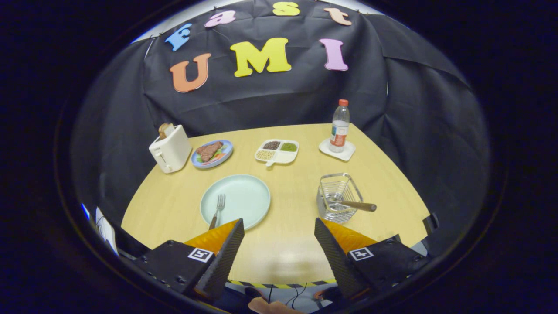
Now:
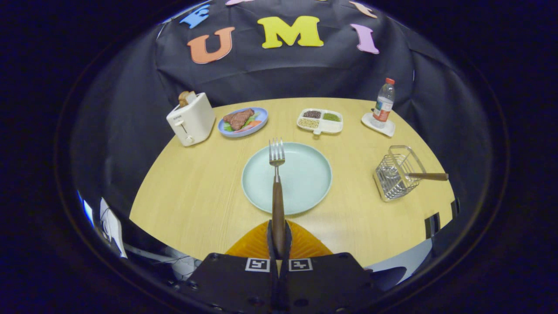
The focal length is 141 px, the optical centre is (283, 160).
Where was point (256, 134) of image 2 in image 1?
[220, 166]
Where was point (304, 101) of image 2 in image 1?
[269, 131]
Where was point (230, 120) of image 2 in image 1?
[201, 152]
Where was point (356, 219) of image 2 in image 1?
[292, 243]
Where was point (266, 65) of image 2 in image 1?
[238, 95]
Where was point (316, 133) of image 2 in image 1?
[268, 165]
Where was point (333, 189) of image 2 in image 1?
[272, 216]
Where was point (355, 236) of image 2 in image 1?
[290, 258]
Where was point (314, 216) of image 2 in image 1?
[252, 237]
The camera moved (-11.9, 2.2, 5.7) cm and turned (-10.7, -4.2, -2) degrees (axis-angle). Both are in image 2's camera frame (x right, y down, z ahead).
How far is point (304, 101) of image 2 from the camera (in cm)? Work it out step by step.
Same point in image 1: (269, 131)
Lens distortion: too large to triangulate
Depth ≈ 67.7 cm
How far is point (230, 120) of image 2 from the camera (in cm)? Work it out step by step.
Same point in image 1: (201, 152)
Lens distortion: too large to triangulate
Depth ≈ 51.1 cm
